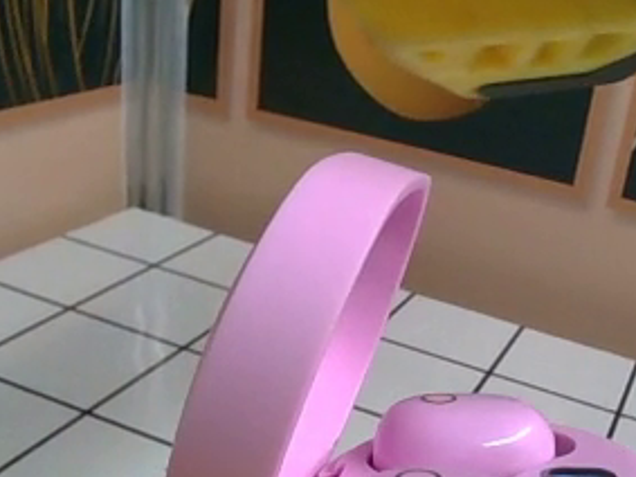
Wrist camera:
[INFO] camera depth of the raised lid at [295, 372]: 0.062 m
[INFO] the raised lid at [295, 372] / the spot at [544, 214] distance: 0.727 m
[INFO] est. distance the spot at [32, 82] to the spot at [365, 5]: 0.673 m
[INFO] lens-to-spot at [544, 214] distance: 0.761 m
